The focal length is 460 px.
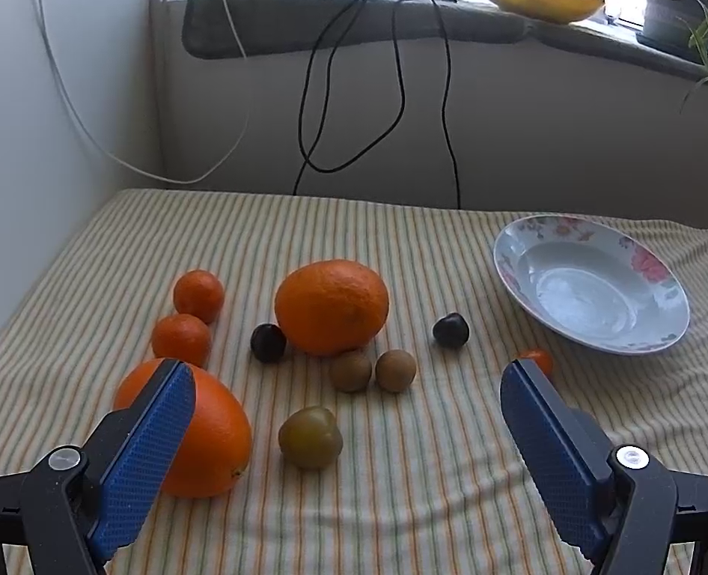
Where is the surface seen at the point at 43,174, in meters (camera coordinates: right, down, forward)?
(-0.271, -0.091, 0.326)

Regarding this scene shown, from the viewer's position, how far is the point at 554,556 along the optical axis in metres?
0.195

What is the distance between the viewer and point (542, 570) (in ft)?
0.620

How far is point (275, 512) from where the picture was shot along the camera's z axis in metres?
0.212

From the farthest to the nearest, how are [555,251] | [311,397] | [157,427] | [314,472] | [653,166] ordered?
1. [653,166]
2. [555,251]
3. [311,397]
4. [314,472]
5. [157,427]

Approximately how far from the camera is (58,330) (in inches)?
11.63

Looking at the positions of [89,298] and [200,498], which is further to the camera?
[89,298]

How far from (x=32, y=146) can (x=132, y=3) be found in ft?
0.782

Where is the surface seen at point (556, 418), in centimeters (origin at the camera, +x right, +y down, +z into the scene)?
(4.1, 2.8, 8.6)

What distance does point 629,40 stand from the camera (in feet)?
1.700

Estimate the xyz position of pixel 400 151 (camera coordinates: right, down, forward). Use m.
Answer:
(0.060, -0.175, 0.577)

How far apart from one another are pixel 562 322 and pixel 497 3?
45.5cm

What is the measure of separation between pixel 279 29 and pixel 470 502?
1.693 feet

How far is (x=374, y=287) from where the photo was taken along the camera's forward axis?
284 mm

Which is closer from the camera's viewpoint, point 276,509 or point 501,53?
point 276,509

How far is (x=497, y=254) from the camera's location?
13.83 inches

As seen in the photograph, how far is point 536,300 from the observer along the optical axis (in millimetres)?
345

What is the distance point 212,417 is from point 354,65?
450mm

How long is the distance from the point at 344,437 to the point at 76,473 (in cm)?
19.9

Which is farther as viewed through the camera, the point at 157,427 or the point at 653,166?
the point at 653,166

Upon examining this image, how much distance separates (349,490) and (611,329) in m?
0.237

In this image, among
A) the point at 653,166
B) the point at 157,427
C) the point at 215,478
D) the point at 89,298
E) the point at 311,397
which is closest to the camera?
the point at 157,427

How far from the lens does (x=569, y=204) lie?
2.051 feet
